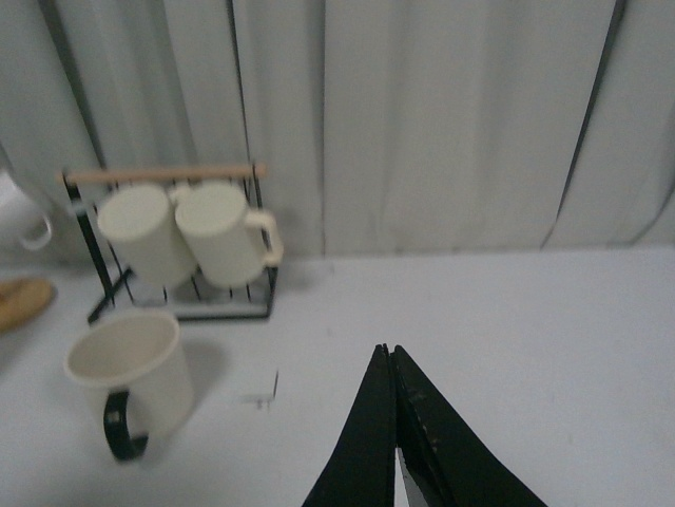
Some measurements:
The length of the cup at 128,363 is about 116 millimetres.
